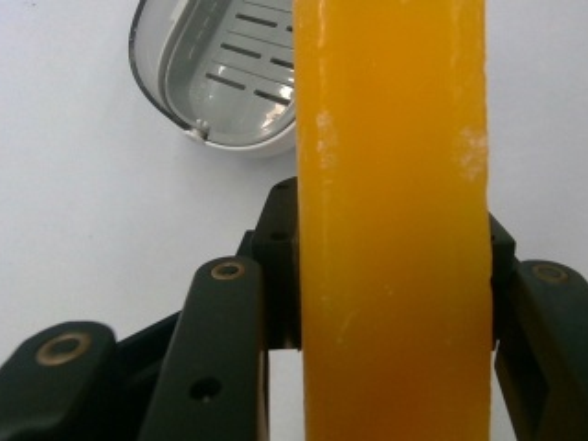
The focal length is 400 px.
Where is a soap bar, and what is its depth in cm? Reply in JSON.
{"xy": [392, 151], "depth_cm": 7.2}
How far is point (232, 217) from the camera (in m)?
0.215
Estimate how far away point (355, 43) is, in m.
0.071
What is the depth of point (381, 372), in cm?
7.3
